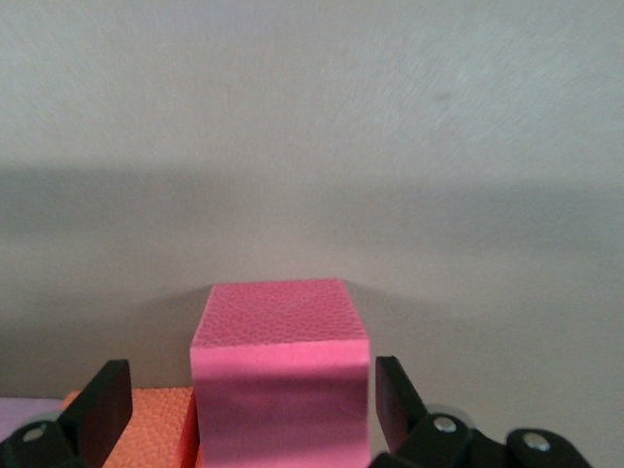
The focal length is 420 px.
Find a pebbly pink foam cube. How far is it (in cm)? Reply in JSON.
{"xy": [281, 355], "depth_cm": 13.2}
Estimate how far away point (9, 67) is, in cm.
17.5
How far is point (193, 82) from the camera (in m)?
0.178
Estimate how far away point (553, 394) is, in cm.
21.0
